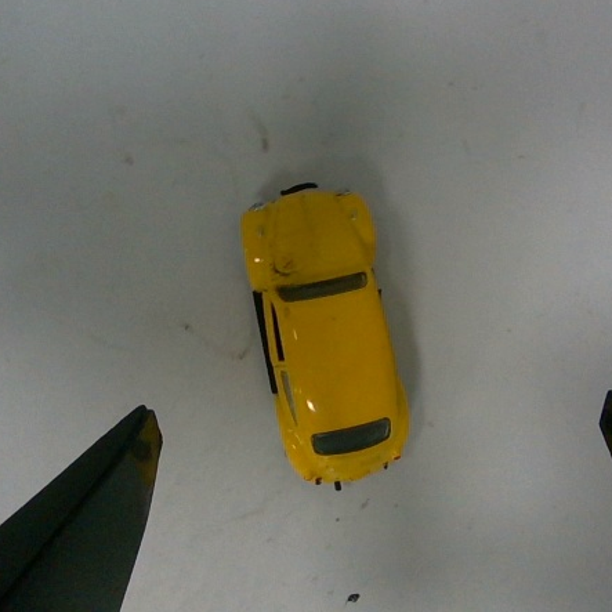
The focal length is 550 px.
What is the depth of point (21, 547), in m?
0.070
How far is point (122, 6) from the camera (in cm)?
20.8
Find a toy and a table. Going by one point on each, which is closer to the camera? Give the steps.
Toy: at (323, 351), depth ≈ 16.7 cm
Table: at (36, 156), depth ≈ 20.0 cm
Compare the depths: 16.7 < 20.0
Answer: toy
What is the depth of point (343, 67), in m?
0.225
